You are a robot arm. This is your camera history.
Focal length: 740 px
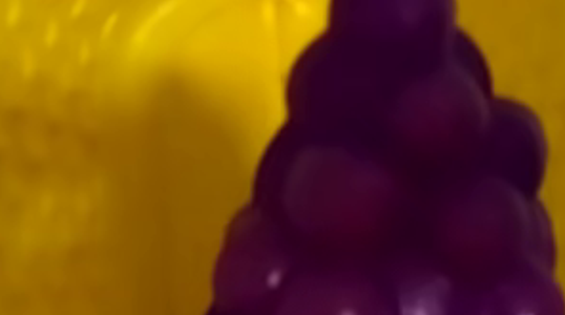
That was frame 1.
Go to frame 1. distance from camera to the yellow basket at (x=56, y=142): 26 cm
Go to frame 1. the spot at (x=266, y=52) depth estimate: 30 cm
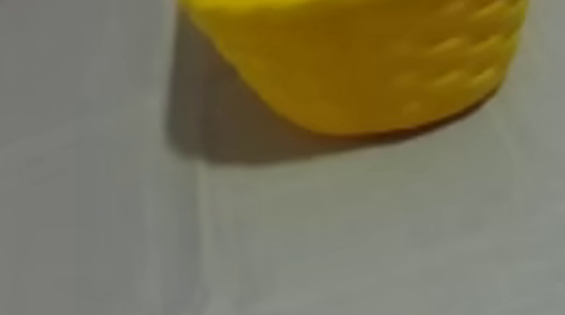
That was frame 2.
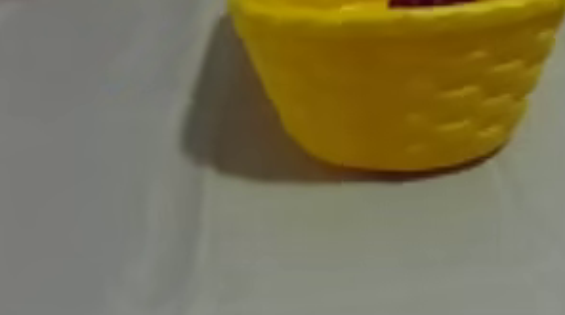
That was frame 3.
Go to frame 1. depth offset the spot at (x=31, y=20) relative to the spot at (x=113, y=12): -5 cm
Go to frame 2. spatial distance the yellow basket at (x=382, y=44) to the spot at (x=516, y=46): 9 cm
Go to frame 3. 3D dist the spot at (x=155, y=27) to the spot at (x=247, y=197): 24 cm
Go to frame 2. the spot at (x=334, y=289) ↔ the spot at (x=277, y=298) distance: 3 cm
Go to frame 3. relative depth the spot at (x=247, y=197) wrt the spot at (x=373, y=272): 6 cm
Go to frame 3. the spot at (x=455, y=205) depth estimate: 41 cm
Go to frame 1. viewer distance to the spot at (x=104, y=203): 28 cm
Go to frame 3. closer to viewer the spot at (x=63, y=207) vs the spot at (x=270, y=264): The spot at (x=270, y=264)
